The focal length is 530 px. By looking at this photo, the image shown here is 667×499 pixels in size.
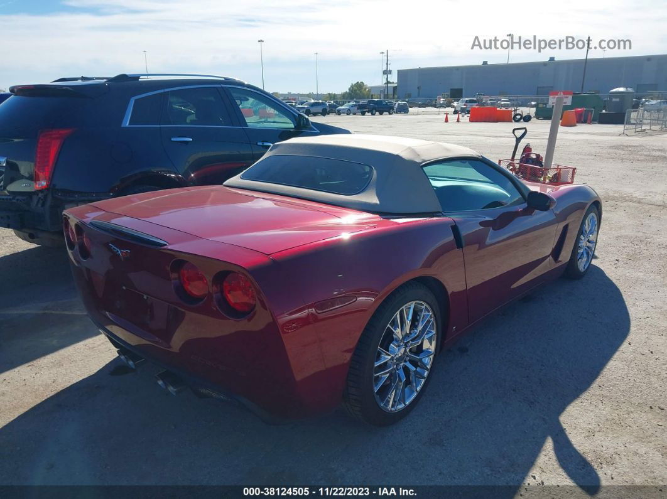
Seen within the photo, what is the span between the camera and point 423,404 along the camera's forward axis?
10.1ft

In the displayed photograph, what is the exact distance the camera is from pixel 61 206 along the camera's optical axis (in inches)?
167

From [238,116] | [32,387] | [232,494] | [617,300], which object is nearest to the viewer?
[232,494]

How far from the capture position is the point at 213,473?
8.09 ft

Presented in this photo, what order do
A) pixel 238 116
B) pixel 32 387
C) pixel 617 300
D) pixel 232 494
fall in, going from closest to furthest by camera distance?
pixel 232 494 < pixel 32 387 < pixel 617 300 < pixel 238 116

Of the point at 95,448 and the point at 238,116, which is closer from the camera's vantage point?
the point at 95,448

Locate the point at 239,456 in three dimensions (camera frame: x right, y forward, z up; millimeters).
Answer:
(-462, 2588, -1019)

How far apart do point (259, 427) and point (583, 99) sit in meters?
38.4

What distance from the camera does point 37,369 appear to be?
132 inches

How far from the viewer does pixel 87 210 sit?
2.95m

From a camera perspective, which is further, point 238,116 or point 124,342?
point 238,116

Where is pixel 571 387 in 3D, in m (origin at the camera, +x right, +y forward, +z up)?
(1.47, 3.26, -0.86)

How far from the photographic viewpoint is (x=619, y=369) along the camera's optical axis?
3482mm

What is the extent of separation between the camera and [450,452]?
8.70 feet

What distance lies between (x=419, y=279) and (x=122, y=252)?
4.99ft

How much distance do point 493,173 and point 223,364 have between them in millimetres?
2535

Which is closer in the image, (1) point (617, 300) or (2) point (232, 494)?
(2) point (232, 494)

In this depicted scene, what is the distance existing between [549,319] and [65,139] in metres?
4.18

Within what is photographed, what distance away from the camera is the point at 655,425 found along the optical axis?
2912mm

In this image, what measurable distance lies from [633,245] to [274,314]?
18.2 feet

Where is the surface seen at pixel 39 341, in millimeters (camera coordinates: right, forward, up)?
(-2081, 3723, -649)

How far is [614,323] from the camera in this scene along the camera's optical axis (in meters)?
4.16

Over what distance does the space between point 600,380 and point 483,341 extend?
2.64ft
